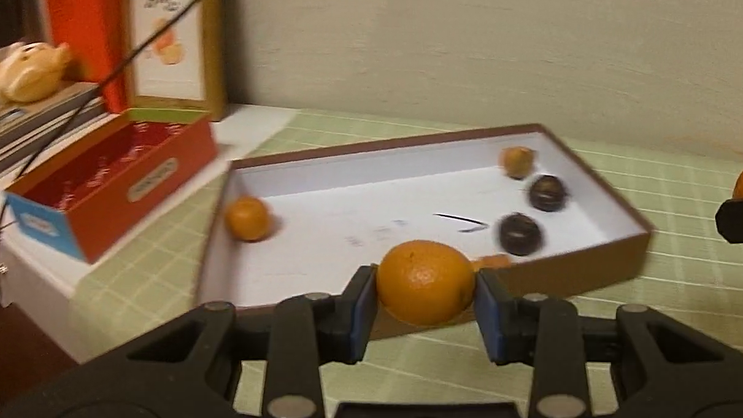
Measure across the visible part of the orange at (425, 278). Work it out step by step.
Real size ≈ 2.8 cm
Opposite edges: (418, 327), (431, 241)
Size in pixels = sqrt((431 - 418)^2 + (327 - 241)^2) = 87 px
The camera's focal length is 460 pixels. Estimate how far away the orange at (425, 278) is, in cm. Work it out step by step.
Depth = focal length * real size / size in pixels = 460 * 2.8 / 87 = 14.8 cm
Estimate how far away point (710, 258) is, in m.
0.344
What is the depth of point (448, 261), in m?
0.145
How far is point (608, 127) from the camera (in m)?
0.557
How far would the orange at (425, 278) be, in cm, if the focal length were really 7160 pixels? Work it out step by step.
Depth = focal length * real size / size in pixels = 7160 * 2.8 / 87 = 230.4 cm
